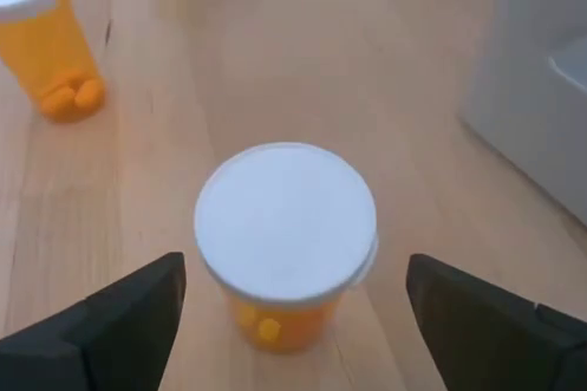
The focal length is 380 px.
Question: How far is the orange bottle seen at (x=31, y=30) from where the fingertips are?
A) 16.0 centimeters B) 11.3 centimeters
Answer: A)

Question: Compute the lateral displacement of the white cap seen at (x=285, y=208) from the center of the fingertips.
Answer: 0.4 centimeters to the left

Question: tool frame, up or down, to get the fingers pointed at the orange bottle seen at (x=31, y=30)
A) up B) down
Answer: A)

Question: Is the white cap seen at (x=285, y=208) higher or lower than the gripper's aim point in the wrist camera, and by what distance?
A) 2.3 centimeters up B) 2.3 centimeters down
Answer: A)

